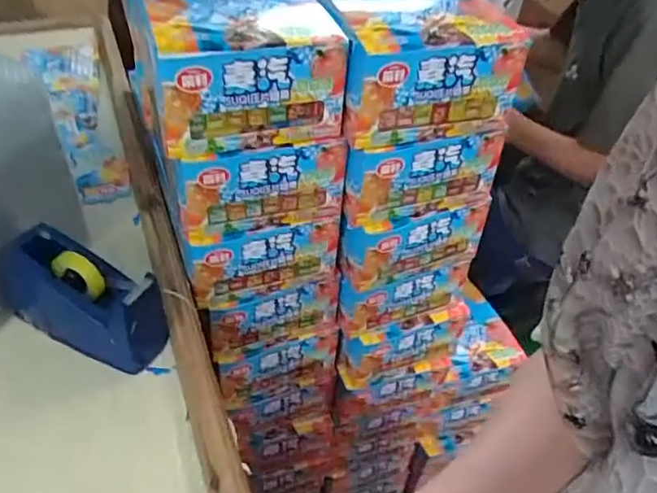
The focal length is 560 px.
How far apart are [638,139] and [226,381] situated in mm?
511

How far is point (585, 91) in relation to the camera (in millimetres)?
909

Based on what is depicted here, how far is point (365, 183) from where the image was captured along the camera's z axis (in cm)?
52.3

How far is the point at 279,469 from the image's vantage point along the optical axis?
31.35 inches

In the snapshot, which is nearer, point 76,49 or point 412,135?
point 412,135

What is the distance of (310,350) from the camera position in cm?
68.2

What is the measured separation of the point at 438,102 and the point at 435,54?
0.148ft

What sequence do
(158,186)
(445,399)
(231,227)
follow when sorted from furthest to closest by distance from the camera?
(445,399)
(158,186)
(231,227)

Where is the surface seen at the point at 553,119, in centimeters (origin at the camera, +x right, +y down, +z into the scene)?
(37.3, -21.2, 95.7)

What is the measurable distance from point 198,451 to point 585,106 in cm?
80.5

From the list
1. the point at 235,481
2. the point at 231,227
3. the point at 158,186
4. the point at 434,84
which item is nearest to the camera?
the point at 235,481

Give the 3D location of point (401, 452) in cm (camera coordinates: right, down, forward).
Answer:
(11.8, 33.7, 93.3)

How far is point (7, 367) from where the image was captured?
467mm

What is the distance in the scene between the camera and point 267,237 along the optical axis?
1.786ft

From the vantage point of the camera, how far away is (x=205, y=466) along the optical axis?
1.364ft

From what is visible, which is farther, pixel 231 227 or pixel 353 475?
pixel 353 475

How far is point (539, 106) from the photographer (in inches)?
43.62

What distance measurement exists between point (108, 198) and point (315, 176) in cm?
26.6

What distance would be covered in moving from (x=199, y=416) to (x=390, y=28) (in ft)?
1.144

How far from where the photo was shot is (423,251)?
0.609 m

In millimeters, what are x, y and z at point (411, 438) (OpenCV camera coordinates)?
(130, 304, 902)

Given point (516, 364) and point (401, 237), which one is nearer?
point (401, 237)

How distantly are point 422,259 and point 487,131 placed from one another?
0.155 metres
